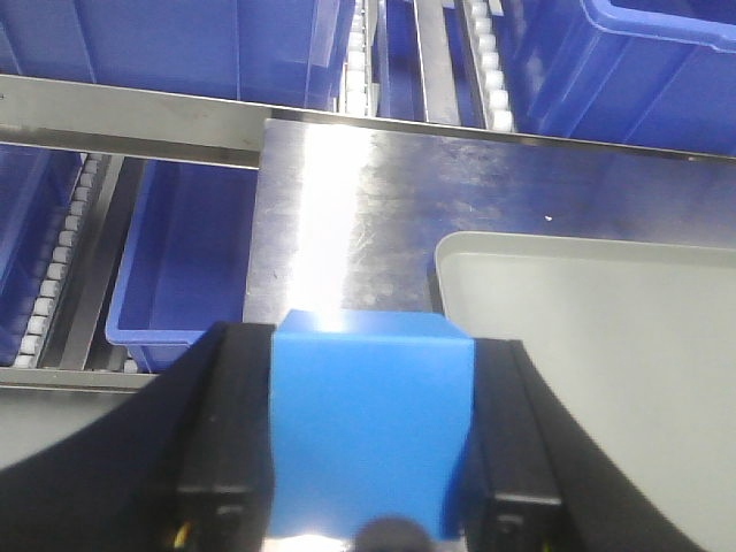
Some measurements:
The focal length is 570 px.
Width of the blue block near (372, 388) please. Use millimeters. around 33 mm
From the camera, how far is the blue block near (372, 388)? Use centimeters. around 9.5 cm
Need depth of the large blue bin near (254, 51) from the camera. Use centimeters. around 51.0 cm
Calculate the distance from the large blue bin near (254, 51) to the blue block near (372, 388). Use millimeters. around 470 mm
